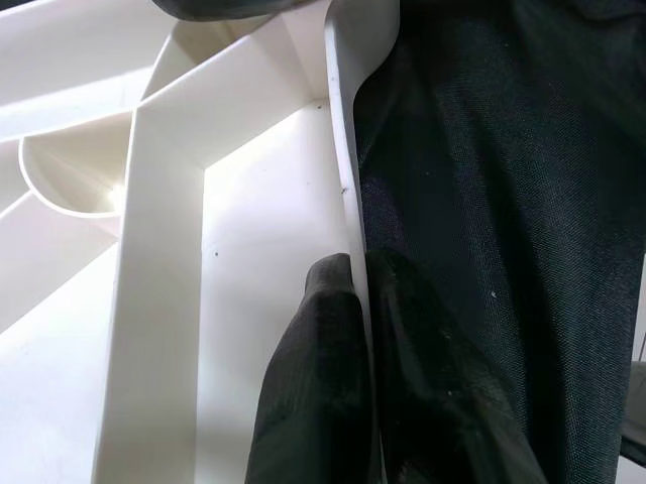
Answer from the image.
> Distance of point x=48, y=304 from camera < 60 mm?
No.
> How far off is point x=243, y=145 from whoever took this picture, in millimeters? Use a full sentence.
The camera is separated from point x=243, y=145 by 152 mm.
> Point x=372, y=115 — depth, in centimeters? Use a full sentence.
Relative to the camera, point x=372, y=115 sits at a depth of 12 cm.
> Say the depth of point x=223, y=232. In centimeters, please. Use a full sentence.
The camera is separated from point x=223, y=232 by 14 cm.
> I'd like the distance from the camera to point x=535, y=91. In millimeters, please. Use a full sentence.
Measured from the camera, point x=535, y=91 is 114 mm away.
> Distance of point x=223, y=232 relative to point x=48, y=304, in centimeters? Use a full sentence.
The actual distance between point x=48, y=304 and point x=223, y=232 is close to 8 cm.
